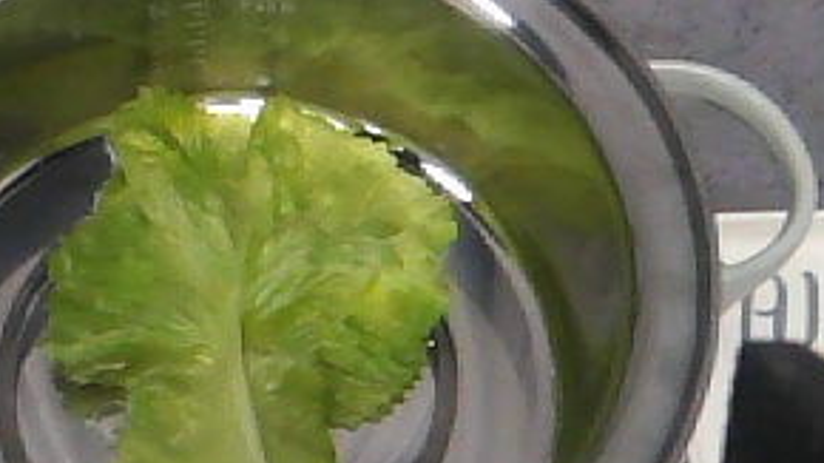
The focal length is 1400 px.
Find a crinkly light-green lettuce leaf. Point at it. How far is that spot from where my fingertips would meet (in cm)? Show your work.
Where the fingertips would meet: at (327, 446), depth ≈ 12.0 cm
Crinkly light-green lettuce leaf: at (248, 291), depth ≈ 38.6 cm
Ahead = object depth − fingertip depth = 38.6 − 12.0 = 26.6 cm
Right of the fingertips ≈ -2.1 cm
Down from the fingertips ≈ 2.4 cm
Straight-line distance = √(ahead² + right² + down²) = √(26.6² + (-2.1)² + 2.4²) = 26.8 cm
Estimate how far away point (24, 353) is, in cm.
39.3
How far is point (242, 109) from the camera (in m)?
0.440
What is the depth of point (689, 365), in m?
0.319
